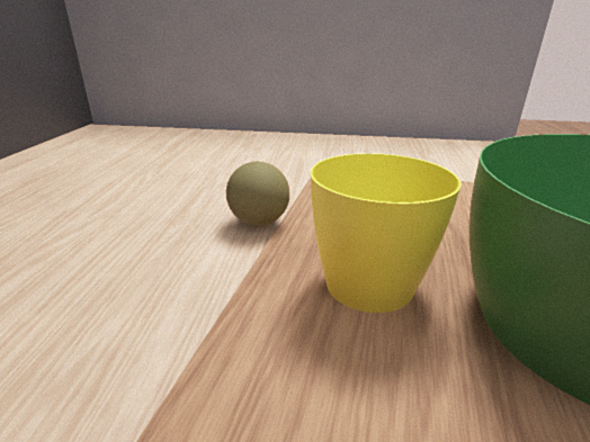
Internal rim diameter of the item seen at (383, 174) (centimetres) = 9.7
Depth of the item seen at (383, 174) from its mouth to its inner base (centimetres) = 8.7
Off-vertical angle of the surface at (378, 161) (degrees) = 3
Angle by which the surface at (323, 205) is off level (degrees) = 86
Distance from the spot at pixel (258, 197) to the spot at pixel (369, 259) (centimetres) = 14.9
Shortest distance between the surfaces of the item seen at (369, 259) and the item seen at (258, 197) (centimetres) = 7.2
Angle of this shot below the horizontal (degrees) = 26
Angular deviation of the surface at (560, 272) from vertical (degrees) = 5
